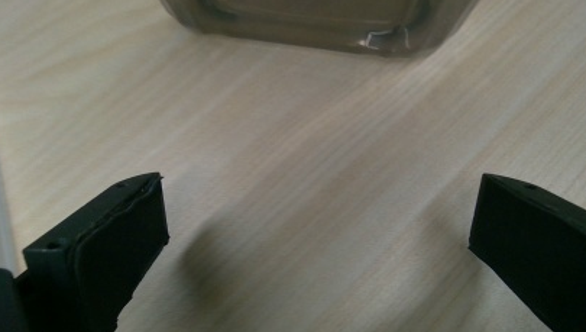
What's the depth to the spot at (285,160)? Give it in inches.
4.6 inches.

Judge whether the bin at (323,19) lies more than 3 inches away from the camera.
Yes.

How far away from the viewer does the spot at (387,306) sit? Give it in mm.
98 millimeters.

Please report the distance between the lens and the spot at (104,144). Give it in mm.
123 millimeters.

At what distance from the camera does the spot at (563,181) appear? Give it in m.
0.110 meters.

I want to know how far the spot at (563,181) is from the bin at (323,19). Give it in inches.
4.4 inches.

